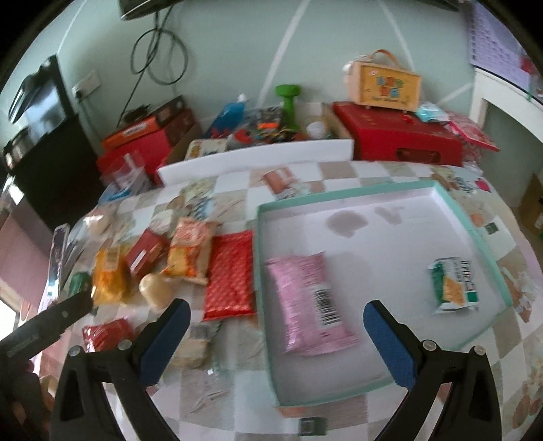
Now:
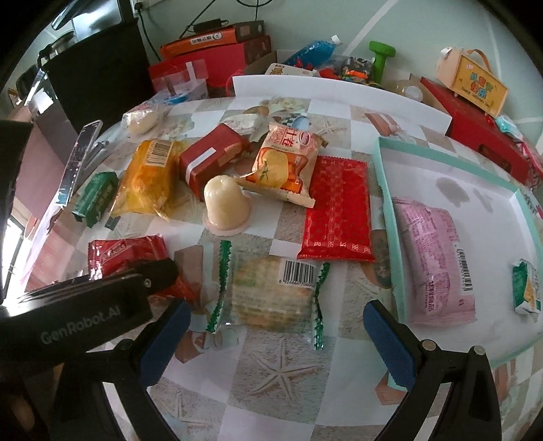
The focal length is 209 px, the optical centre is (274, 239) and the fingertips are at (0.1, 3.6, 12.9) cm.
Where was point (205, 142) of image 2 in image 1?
[139, 245]
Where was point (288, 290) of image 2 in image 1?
[193, 343]
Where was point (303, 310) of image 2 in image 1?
[203, 355]
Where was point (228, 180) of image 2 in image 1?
[152, 277]
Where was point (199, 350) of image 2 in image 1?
[157, 387]
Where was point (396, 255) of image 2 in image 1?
[260, 309]
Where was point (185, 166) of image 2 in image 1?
[129, 266]
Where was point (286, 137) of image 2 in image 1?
[186, 232]
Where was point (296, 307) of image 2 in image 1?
[198, 354]
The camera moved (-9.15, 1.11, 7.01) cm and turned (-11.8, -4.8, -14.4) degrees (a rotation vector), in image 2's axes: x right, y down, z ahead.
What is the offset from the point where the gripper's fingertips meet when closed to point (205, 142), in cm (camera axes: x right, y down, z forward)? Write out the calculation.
In image 1: (139, 245)
Lens distortion: too large to triangulate
Estimated depth ~ 19.1 cm
Right of the camera ~ -7.1 cm
Down from the camera ~ -10.0 cm
From the fingertips = (right, down, depth) - fingertips = (-7.1, -10.0, 19.1) - (0.1, 3.6, 12.9) = (-7.2, -13.6, 6.2) cm
If I closed now, would that point be between the fingertips? no
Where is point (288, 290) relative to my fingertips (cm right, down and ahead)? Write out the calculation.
In image 1: (193, 343)
Lens distortion: too large to triangulate
Estimated depth ~ 12.8 cm
Right of the camera = (x - centre x) * depth / focal length = (288 - 274) * 12.8 / 209 = 0.9 cm
Down from the camera = (y - centre y) * depth / focal length = (290 - 239) * 12.8 / 209 = 3.1 cm
From the fingertips = (right, down, depth) - fingertips = (0.9, 3.1, 12.8) - (0.1, 3.6, 12.9) = (0.8, -0.5, -0.1) cm
If I closed now, would that point be between the fingertips? yes
